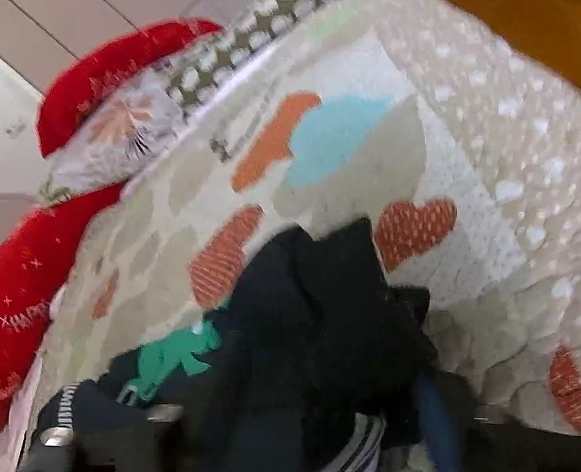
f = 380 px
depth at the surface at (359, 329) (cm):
11
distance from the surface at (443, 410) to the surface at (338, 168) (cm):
19
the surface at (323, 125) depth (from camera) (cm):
29
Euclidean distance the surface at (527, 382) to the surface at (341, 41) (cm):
38
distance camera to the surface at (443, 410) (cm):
8
